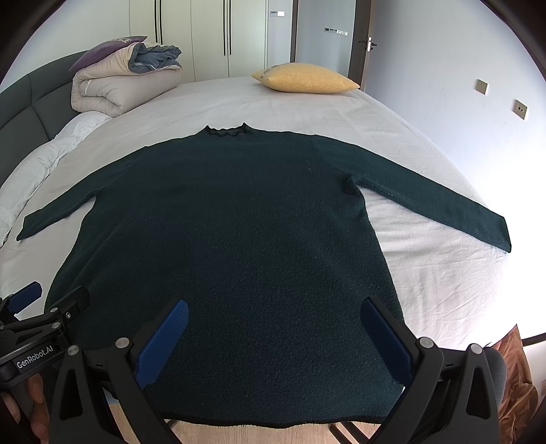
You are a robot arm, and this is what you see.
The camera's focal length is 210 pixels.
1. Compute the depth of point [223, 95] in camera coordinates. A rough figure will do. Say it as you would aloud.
Seventy-one centimetres.
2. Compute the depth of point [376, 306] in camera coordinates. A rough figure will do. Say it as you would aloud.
Nine centimetres.
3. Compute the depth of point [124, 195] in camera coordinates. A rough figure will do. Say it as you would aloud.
Twenty-seven centimetres.
